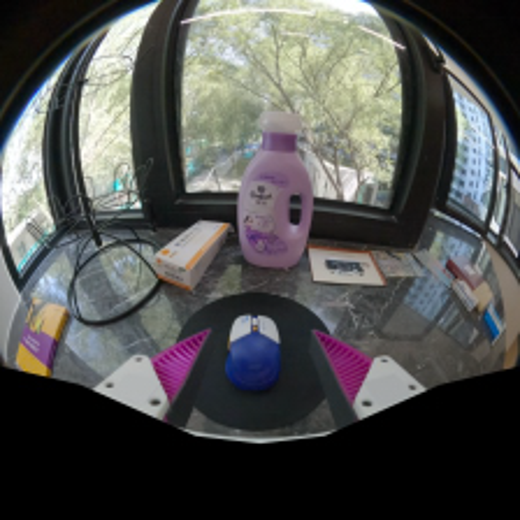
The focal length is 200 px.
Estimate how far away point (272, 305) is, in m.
0.311
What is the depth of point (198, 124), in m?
0.364
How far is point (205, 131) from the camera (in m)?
0.375
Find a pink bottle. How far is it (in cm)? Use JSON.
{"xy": [277, 172], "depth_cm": 27.7}
